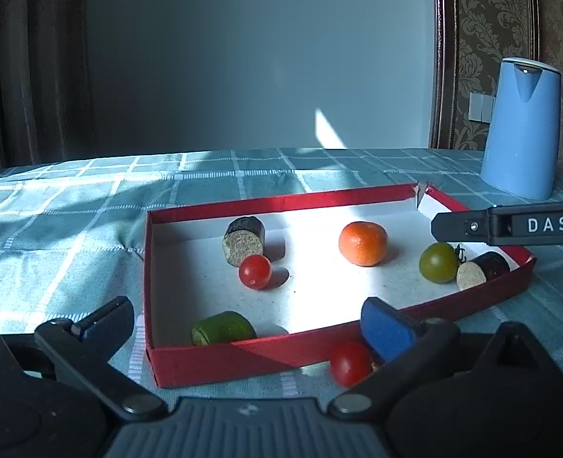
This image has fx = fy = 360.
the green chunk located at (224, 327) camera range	190 millimetres
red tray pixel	(210, 363)
